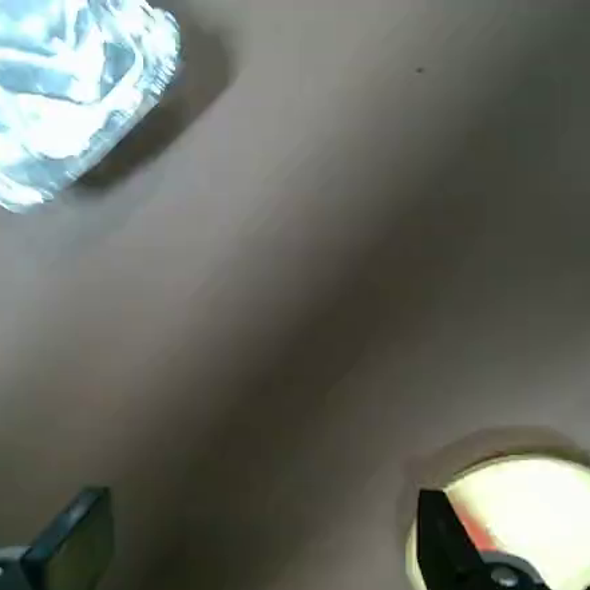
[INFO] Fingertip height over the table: 24.5 cm.
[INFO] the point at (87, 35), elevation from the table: 2.6 cm.
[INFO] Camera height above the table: 37.5 cm.
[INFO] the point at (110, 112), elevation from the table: 4.1 cm.
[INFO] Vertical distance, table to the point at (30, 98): 1.6 cm.
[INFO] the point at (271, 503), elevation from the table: 0.0 cm.
